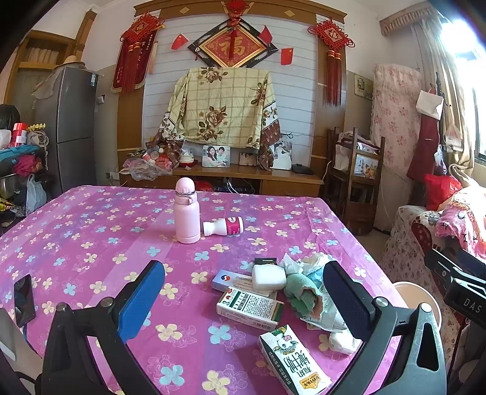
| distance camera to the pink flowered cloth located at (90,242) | 40.7 cm |
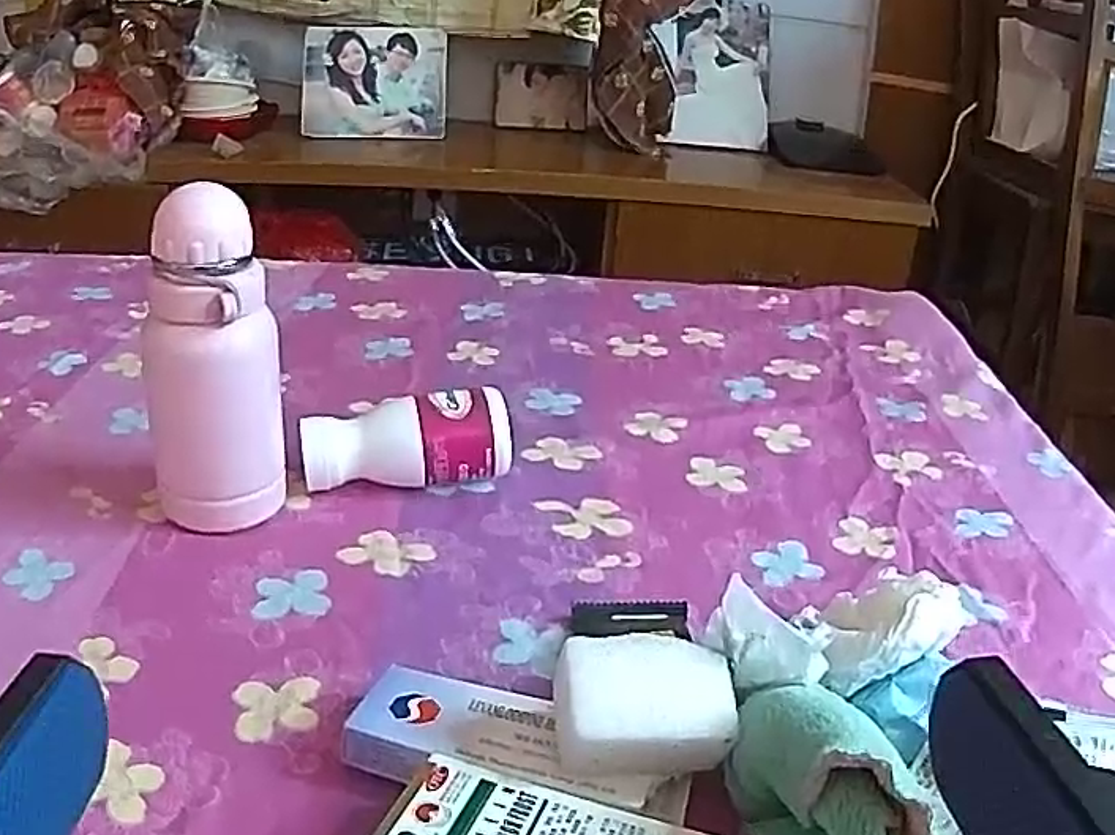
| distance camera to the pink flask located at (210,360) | 43.0 cm |
